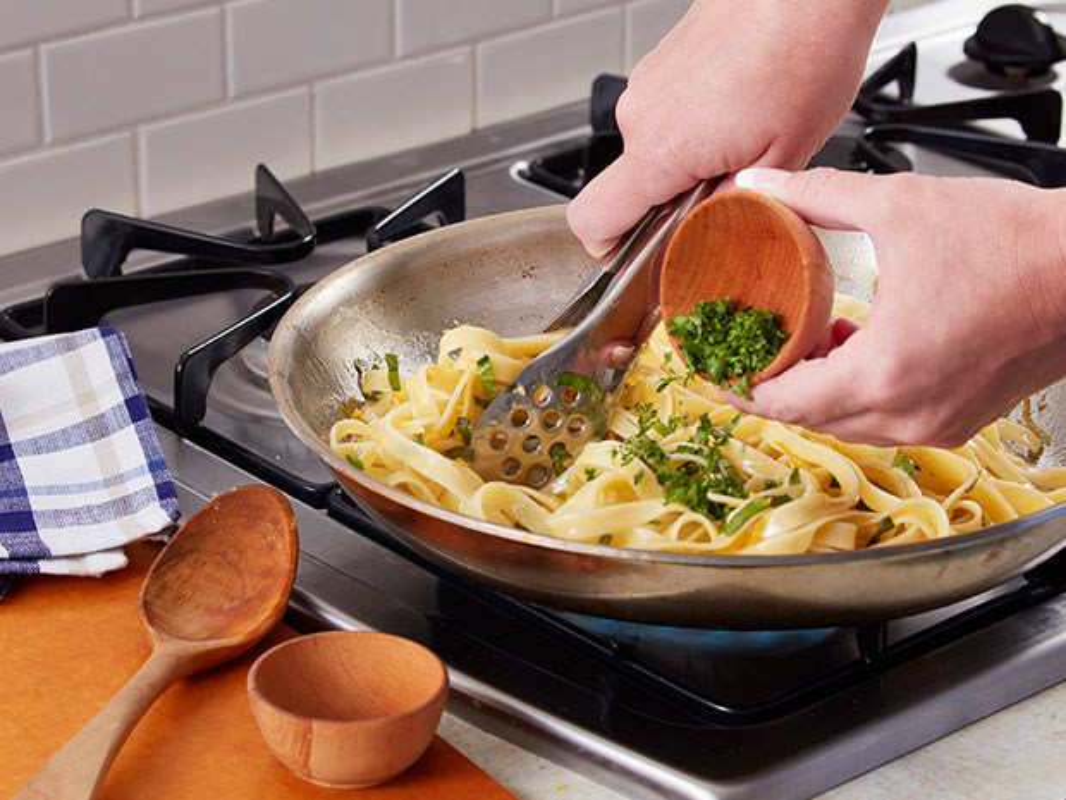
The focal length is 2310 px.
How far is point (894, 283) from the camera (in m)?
0.940
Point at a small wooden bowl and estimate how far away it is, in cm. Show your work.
Location: (348, 704)
Opposite edges: (251, 706), (442, 704)
Size in the image = √((442 - 251)² + (706 - 704)²) = 191 px
Physical size ≈ 7.8 cm
Distance = focal length × physical size / size in the image = 2310 × 7.8 / 191 = 94.3 cm
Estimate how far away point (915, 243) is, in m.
0.938
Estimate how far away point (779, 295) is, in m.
1.003
